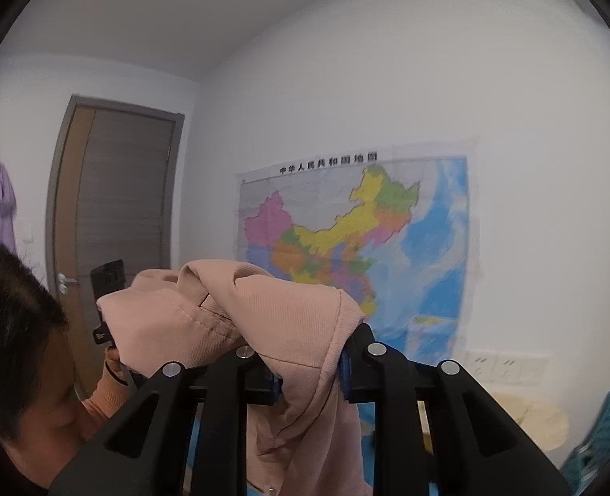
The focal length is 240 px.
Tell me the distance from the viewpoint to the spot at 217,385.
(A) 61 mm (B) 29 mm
(A)
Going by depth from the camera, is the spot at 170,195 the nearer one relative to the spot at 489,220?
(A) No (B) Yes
(A)
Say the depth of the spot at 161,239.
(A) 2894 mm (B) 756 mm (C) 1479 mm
(C)
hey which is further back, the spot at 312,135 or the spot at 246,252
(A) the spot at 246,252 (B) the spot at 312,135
(A)
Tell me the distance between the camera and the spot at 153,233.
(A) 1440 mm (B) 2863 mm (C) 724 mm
(A)
